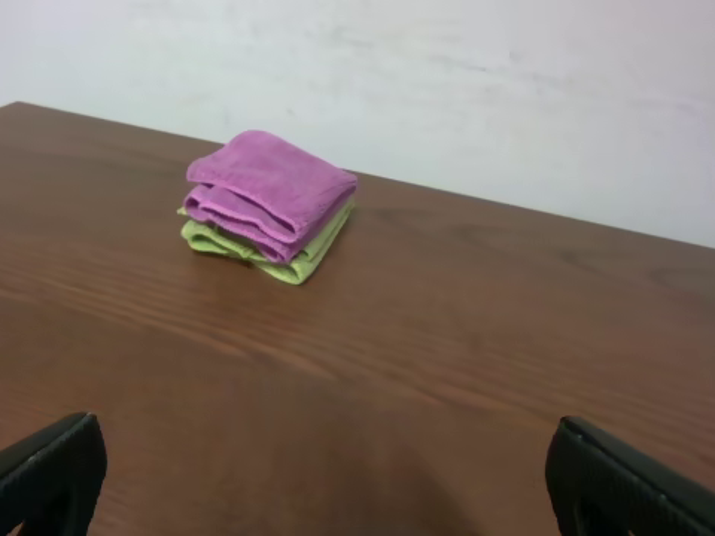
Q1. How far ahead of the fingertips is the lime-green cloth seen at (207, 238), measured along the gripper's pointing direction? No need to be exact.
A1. About 32 centimetres, forward only.

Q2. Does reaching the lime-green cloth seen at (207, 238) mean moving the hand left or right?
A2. Left for the lime-green cloth seen at (207, 238).

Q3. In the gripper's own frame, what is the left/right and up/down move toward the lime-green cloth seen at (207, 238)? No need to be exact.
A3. Aligning the claw with the lime-green cloth seen at (207, 238) in gripper coordinates takes 10 centimetres to the left and 9 centimetres down.

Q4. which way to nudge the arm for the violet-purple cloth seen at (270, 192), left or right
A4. Should be left.

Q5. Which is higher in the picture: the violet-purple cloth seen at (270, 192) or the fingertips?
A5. In the picture, the violet-purple cloth seen at (270, 192) appears higher than the fingertips.

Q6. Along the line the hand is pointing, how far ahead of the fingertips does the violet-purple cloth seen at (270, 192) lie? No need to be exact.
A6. 30 centimetres.

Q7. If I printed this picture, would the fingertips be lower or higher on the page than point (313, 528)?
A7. The fingertips are higher in the picture.

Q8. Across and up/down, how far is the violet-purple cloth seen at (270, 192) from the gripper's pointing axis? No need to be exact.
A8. Move 4 centimetres to the left and 4 centimetres down.

